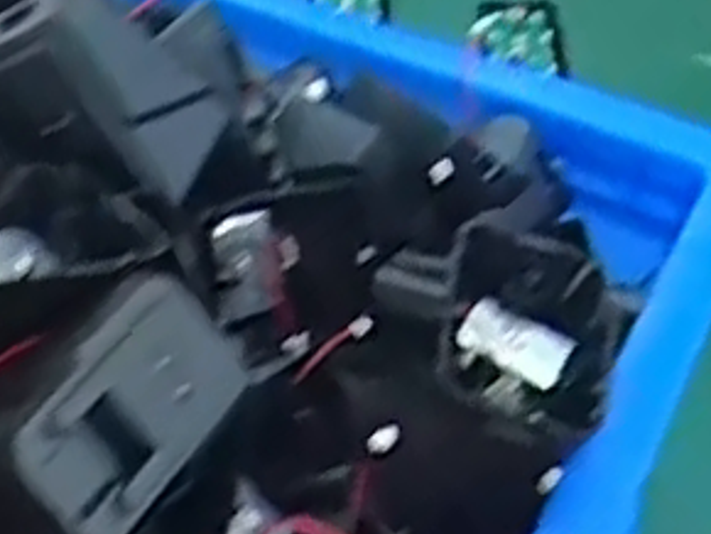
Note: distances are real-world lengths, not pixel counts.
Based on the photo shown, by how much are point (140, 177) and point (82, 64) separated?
3.3 cm

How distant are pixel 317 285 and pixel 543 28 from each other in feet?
1.22

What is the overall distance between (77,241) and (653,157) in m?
0.21

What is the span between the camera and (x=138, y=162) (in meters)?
0.37

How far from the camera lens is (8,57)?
359mm

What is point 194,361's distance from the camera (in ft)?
1.00

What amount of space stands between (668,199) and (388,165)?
9.9cm

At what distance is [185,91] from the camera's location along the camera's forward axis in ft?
1.24

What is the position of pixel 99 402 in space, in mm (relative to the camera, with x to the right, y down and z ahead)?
(-53, 28, 292)

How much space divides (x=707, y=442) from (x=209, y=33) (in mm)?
532

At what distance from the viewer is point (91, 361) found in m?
0.30

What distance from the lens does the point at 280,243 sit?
0.41 meters

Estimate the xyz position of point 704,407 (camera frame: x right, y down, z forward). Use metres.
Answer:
(0.201, 0.081, 0.846)

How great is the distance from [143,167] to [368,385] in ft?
0.27

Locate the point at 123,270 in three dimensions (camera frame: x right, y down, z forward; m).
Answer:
(-0.055, 0.001, 0.333)

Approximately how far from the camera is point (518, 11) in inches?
29.23

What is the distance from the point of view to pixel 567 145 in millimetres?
485

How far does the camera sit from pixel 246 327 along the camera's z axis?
38.8 centimetres
